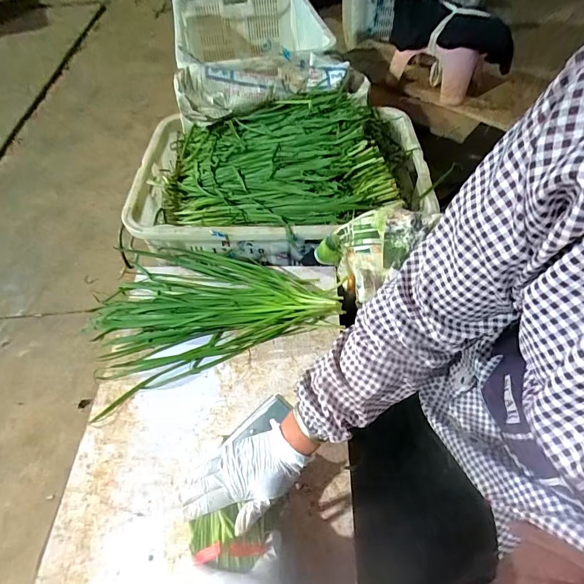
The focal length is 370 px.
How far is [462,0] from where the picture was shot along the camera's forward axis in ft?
6.336

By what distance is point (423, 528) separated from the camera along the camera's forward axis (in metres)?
0.692

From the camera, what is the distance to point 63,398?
93.1cm

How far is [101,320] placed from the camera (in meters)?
0.678

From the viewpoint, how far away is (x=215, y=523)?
46.2 cm

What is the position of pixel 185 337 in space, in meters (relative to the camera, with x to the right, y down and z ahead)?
(-0.186, 0.080, 0.653)

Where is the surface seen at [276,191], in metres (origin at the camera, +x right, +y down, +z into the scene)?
(-0.034, -0.215, 0.796)

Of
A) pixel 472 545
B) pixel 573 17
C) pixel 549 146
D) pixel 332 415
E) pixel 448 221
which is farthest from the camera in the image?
pixel 573 17

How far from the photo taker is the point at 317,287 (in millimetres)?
733

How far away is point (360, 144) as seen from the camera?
797mm

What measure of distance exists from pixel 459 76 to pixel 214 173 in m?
0.973

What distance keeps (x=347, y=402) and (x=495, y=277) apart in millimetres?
233

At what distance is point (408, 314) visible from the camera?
40.0 centimetres

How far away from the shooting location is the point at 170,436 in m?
0.572

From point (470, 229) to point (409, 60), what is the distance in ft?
4.642

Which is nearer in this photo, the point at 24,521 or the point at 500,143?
the point at 500,143

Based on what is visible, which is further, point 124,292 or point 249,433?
point 124,292

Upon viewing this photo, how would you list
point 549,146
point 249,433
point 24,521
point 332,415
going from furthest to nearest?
point 24,521 → point 249,433 → point 332,415 → point 549,146

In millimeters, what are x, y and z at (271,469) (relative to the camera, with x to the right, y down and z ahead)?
(-26, 224, 469)

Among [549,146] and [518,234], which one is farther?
[518,234]

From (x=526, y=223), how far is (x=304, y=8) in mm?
1914

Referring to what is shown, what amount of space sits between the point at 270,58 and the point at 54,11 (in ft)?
4.435

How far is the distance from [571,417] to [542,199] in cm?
15.5
